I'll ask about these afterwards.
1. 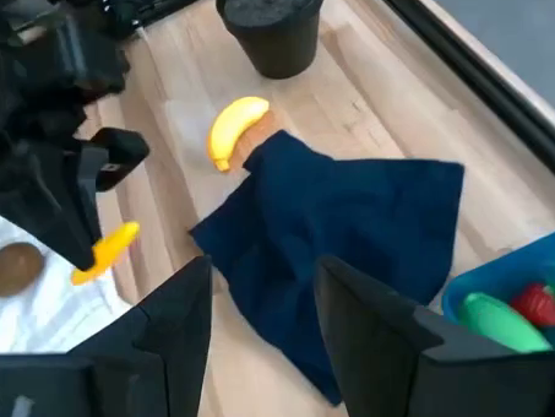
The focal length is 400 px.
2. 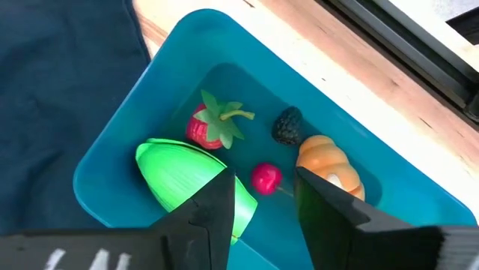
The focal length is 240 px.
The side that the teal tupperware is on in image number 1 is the right.
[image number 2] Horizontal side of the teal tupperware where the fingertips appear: right
